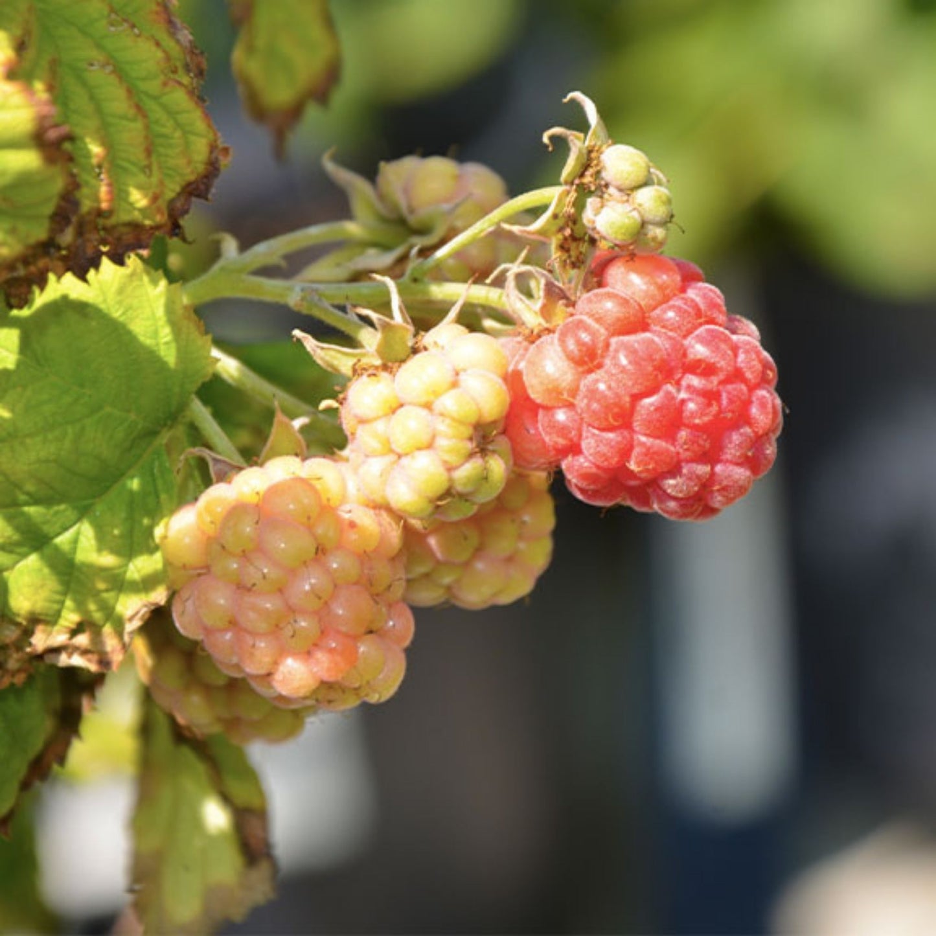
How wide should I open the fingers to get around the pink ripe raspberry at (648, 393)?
2.0 centimeters.
